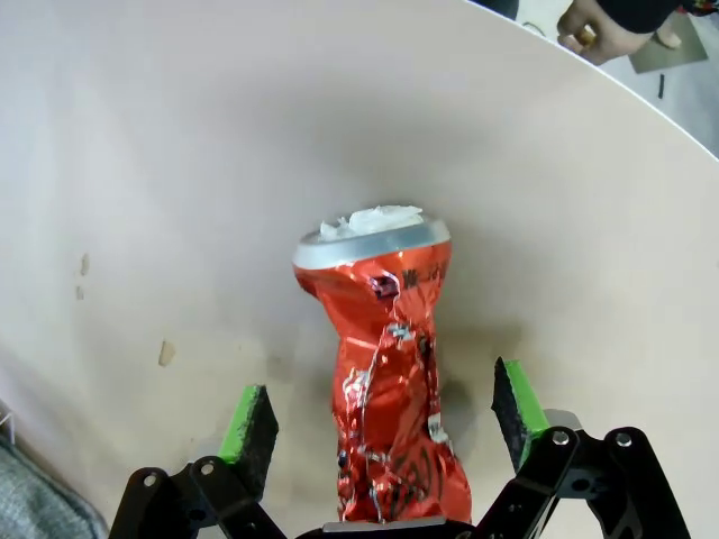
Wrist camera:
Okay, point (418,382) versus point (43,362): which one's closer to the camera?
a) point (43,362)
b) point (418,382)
b
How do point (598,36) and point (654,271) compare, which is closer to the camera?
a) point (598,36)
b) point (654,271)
b
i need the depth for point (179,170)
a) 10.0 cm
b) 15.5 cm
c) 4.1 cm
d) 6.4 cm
b
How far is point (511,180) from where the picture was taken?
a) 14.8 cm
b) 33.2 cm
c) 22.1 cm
a
